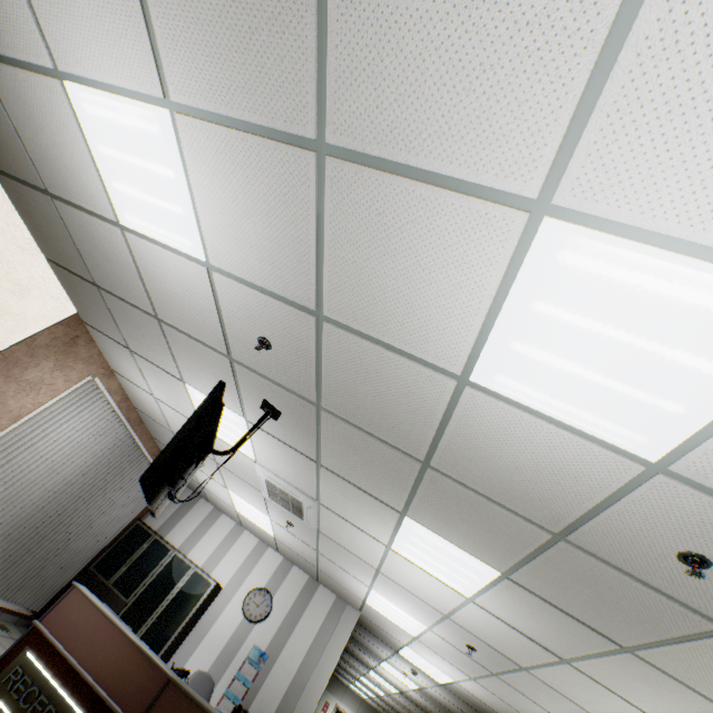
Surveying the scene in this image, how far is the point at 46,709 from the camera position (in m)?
3.47

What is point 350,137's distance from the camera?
61.2 inches

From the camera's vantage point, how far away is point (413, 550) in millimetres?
3875

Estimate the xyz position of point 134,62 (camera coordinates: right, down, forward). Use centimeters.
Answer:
(-119, -157, 191)

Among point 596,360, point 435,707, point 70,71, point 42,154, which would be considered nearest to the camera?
point 596,360

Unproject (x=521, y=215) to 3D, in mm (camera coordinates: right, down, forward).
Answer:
(647, -551, 1394)

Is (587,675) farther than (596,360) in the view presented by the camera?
Yes

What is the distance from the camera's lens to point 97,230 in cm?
321

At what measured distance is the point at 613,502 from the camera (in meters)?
2.04

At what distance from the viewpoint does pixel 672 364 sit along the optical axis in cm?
144

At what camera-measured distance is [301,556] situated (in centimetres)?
677

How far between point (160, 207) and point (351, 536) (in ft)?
13.8

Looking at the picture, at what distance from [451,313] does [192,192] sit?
5.98ft

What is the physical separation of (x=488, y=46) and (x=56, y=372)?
6.14 m

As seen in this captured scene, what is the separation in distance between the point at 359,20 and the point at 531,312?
51.9 inches

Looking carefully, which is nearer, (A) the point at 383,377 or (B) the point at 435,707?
(A) the point at 383,377

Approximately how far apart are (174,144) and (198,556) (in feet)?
26.2

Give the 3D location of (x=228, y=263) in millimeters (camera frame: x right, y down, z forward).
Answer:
(-903, -658, 2523)

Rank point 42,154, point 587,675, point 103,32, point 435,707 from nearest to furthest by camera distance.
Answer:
point 103,32 < point 42,154 < point 587,675 < point 435,707

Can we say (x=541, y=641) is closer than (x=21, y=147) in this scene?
No

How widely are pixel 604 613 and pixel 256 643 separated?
631cm

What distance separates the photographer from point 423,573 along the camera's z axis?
4109mm

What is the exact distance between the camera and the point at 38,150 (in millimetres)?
2926
